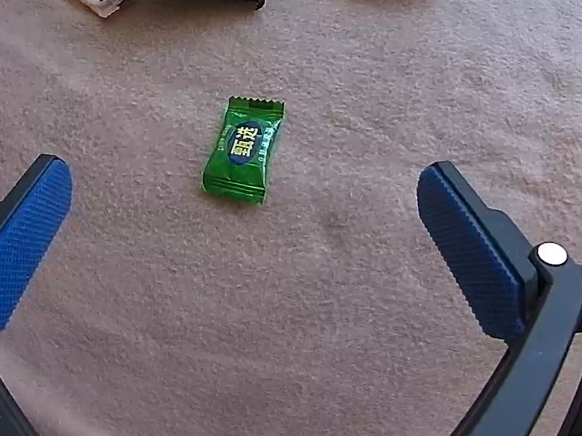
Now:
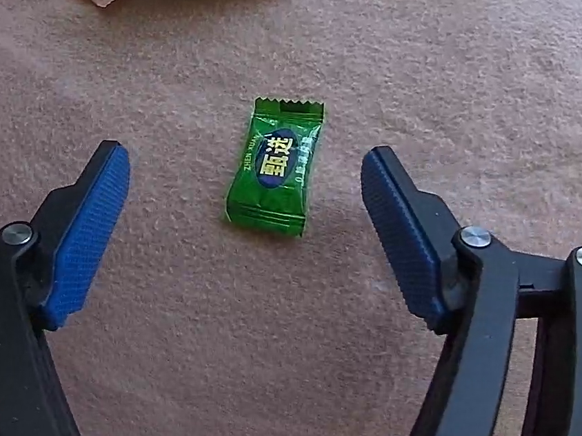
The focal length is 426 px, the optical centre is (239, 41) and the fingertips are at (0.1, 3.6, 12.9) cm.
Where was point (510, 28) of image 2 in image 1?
[447, 50]
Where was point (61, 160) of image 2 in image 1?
[65, 141]
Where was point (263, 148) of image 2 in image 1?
[233, 135]
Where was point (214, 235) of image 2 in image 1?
[192, 202]
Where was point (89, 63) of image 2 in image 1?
[91, 63]
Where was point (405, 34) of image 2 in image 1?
[355, 52]
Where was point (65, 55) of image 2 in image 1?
[69, 55]
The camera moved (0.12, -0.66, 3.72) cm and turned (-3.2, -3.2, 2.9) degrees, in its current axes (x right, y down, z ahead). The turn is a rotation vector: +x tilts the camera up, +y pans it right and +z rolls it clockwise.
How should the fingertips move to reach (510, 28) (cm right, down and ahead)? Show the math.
Match in image 1: (447, 50)
Lens distortion: too large to triangulate
Depth ~ 15.2 cm
Right of the camera ~ 11.3 cm
Down from the camera ~ -0.5 cm
From the fingertips = (right, down, depth) - fingertips = (11.3, -0.5, 15.2) - (0.1, 3.6, 12.9) = (11.2, -4.1, 2.3) cm
Between the fingers? no
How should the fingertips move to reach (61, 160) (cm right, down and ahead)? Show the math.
Match in image 1: (65, 141)
Lens distortion: noticeable, but triangulation still works here
Corrected for the turn = (65, 141) rotated by (3.2, 3.2, -2.9) degrees = (98, 122)
Parallax in y = 122 - 160 = -38 px
Pixels from centre = 122 - 41 = 81 px
Depth = (focal length * move down - pixels from centre * move ahead) / parallax = (426 * (-0.66) - 81 * 3.72) / (-38) = (-281.16 - 301.32) / (-38) = -582.48 / (-38) = 15.3 cm
Right of the camera ~ -7.1 cm
Down from the camera ~ 4.7 cm
From the fingertips = (right, down, depth) - fingertips = (-7.1, 4.7, 15.3) - (0.1, 3.6, 12.9) = (-7.2, 1.1, 2.4) cm
Between the fingers? no
